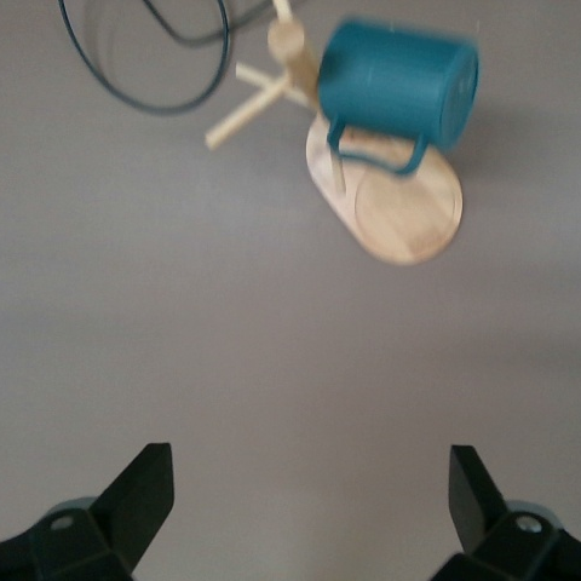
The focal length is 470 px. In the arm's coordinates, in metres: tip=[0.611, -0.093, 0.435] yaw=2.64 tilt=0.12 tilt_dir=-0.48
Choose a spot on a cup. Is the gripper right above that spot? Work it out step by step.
Cup: pixel (397, 82)
Spot straight below the gripper: (375, 312)
Gap right in the picture: about 0.033 m
Gap up in the picture: about 0.192 m
Picture right, in the arm's axes = (cos(yaw), sin(yaw)) = (cos(2.64), sin(2.64)) = (-0.877, 0.481)
Picture up, in the arm's axes = (-sin(yaw), cos(yaw)) = (-0.481, -0.877)
Move = gap right * picture right + gap up * picture up = 0.033 * (-0.877, 0.481) + 0.192 * (-0.481, -0.877) = (-0.121, -0.153) m
Goal = tip + move = (0.611, -0.093) + (-0.121, -0.153) = (0.490, -0.246) m
Length of the move = sqrt((-0.121)^2 + (-0.153)^2) = 0.195 m
Lined up (within 0.02 m)? 0.195 >= 0.02, so no
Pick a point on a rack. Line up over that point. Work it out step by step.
Rack: pixel (403, 223)
Spot straight below the gripper: (375, 312)
Gap right in the picture: about 0.038 m
Gap up in the picture: about 0.111 m
Picture right, in the arm's axes = (cos(yaw), sin(yaw)) = (cos(2.64), sin(2.64)) = (-0.877, 0.481)
Picture up, in the arm's axes = (-sin(yaw), cos(yaw)) = (-0.481, -0.877)
Move = gap right * picture right + gap up * picture up = 0.038 * (-0.877, 0.481) + 0.111 * (-0.481, -0.877) = (-0.087, -0.079) m
Goal = tip + move = (0.611, -0.093) + (-0.087, -0.079) = (0.524, -0.172) m
Length of the move = sqrt((-0.087)^2 + (-0.079)^2) = 0.118 m
Lined up before the move (within 0.02 m)? 0.118 >= 0.02, so no
